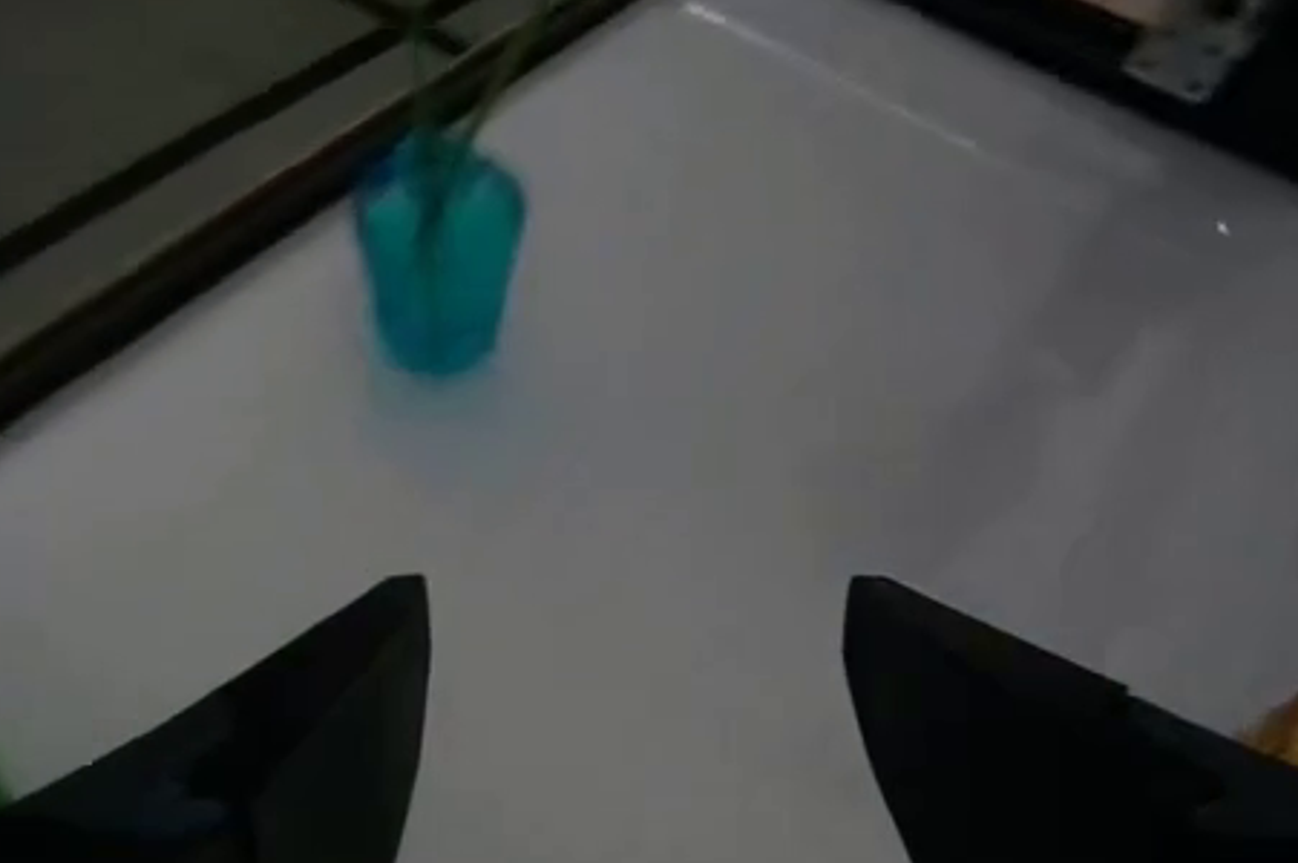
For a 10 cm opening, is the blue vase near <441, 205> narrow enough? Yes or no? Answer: yes
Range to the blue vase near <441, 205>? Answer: 35.7 cm
